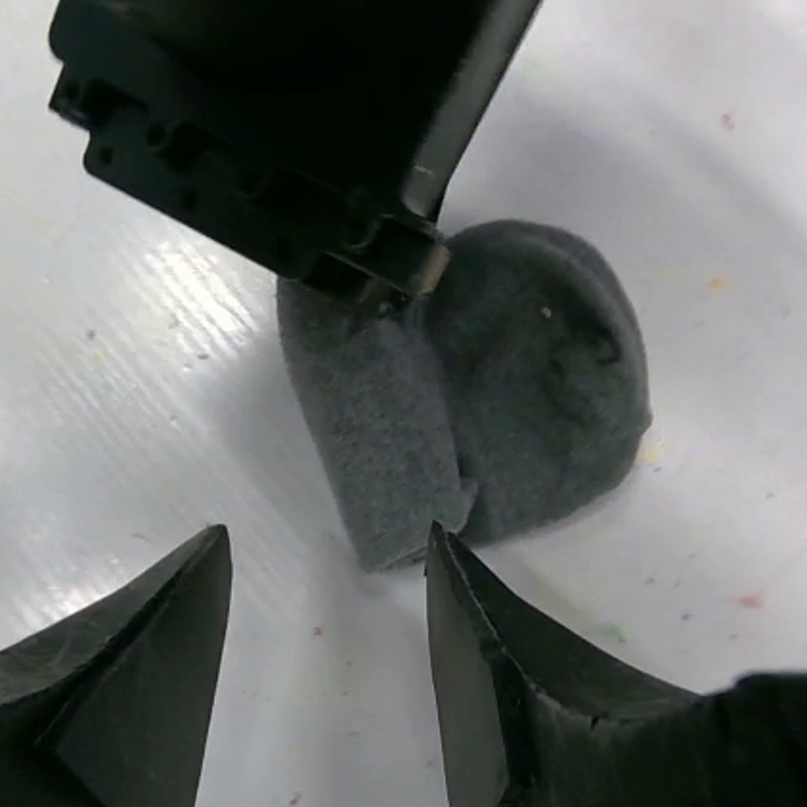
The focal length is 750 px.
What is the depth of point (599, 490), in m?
0.204
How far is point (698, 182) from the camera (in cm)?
23.0
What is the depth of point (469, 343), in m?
0.211
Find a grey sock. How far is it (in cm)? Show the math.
Position in the image: (482, 412)
Endpoints: (312, 434), (640, 336)
Size in pixels = √((640 - 312)² + (434 - 336)²) = 342 px
Real size ≈ 9.2 cm
Distance from the camera = focal length × real size / size in pixels = 750 × 9.2 / 342 = 20.2 cm
